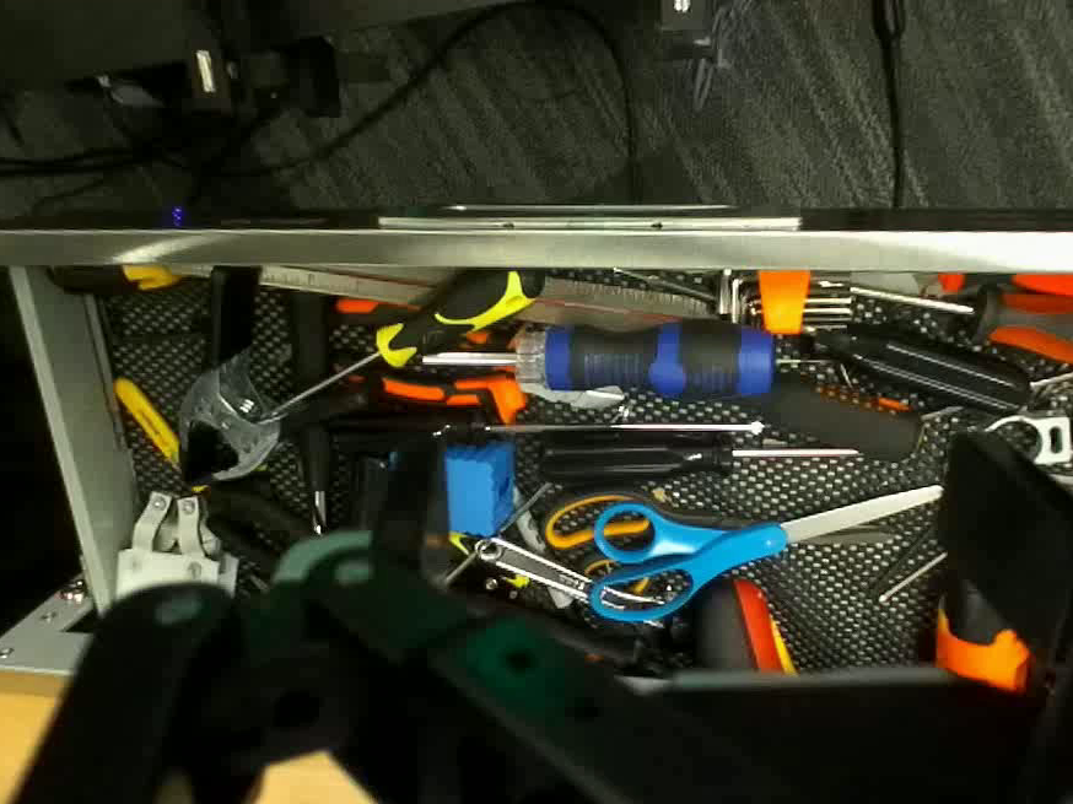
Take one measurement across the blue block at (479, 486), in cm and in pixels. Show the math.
True size ≈ 5.1 cm
Endpoints: (479, 446), (479, 535)
Apparent size = 535 - 446 = 89 px
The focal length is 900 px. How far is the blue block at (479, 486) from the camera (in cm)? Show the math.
Distance = focal length * true size / apparent size = 900 * 5.1 / 89 = 51.6 cm
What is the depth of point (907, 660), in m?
0.544
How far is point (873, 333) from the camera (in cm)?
47.7
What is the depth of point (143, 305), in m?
0.552
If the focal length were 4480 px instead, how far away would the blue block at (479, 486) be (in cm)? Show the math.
Distance = focal length * true size / apparent size = 4480 * 5.1 / 89 = 256.7 cm
